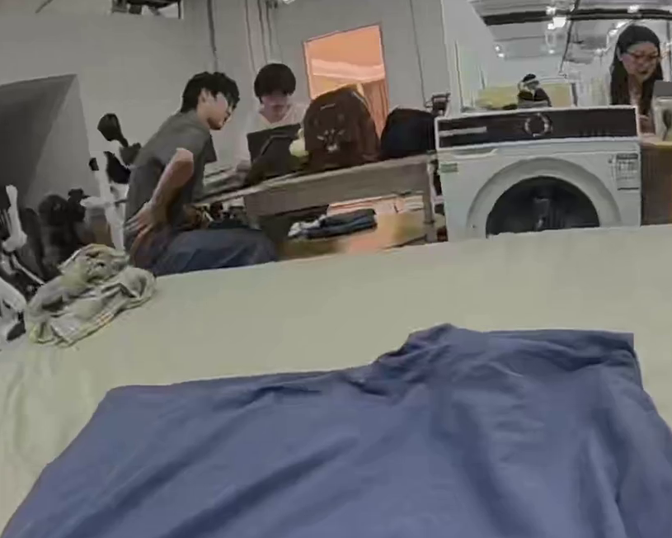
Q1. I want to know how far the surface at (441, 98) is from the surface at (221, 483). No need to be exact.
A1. About 259 cm.

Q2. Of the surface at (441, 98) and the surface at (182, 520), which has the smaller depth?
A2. The surface at (182, 520).

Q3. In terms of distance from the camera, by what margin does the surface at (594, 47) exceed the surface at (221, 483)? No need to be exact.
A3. About 583 cm.

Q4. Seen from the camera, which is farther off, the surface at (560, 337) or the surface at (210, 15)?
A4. The surface at (210, 15).

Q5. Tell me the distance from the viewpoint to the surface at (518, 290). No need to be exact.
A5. About 64 cm.

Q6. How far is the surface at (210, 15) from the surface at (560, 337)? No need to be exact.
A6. About 694 cm.

